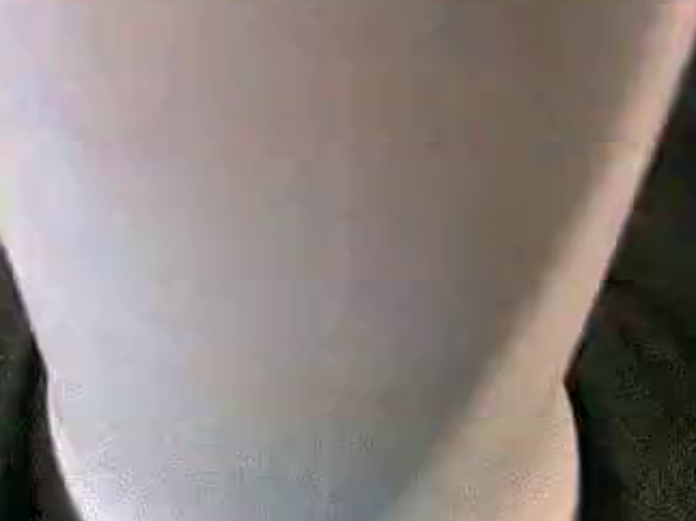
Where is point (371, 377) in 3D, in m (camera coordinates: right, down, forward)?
(0.001, 0.008, 0.060)

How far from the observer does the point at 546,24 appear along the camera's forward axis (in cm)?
4.5

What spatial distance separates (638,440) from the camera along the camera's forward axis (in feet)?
0.268

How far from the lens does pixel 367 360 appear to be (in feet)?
0.193

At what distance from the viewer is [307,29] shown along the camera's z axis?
0.043 m

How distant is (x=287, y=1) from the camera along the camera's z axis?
0.042 m

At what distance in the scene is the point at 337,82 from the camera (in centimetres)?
4.5

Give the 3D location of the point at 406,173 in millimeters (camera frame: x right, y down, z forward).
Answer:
(3, -5, 49)

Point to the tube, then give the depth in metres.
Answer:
(285, 125), 0.047 metres

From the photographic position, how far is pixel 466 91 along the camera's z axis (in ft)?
0.152

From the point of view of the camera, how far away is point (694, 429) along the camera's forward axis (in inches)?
3.17
